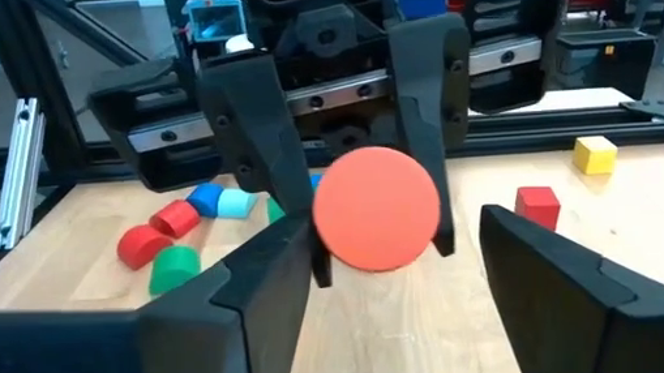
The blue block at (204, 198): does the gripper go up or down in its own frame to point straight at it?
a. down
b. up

a. down

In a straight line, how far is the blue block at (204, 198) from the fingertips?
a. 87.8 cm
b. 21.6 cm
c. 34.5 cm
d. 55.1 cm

c. 34.5 cm

